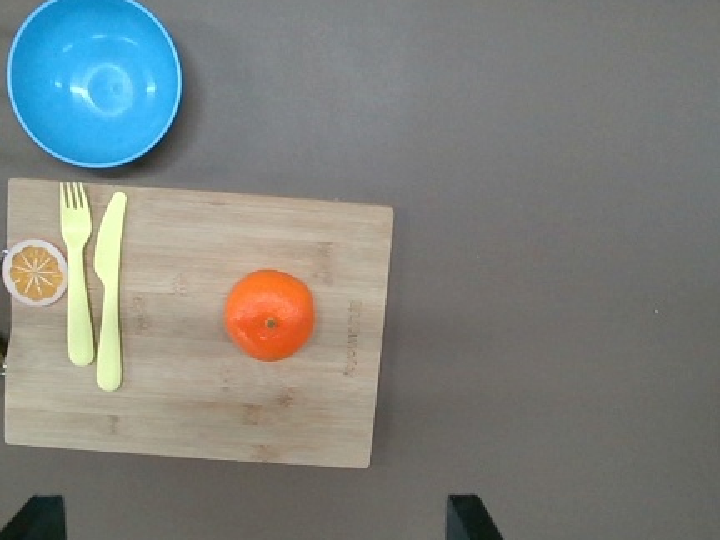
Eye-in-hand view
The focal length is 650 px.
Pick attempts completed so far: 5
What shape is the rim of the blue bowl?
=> Round
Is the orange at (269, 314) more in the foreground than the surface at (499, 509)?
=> Yep
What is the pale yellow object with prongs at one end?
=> A fork
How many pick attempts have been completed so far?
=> 5 attempts
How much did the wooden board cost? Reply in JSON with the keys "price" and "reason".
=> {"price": null, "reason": "The price can't be told from the photo."}
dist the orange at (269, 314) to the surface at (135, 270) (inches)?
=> 5 in
